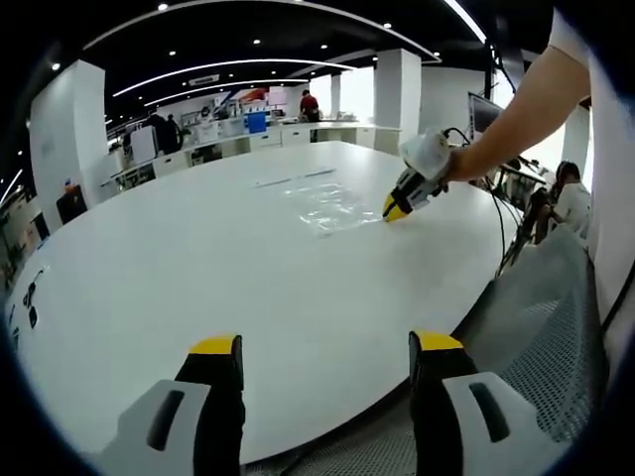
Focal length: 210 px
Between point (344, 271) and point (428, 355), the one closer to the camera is point (428, 355).
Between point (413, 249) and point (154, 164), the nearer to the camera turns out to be point (413, 249).
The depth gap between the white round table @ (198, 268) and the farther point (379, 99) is 324 cm.
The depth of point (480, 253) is 32 cm.
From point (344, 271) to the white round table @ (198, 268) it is 23 cm.
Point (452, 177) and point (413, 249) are 14 cm apart.
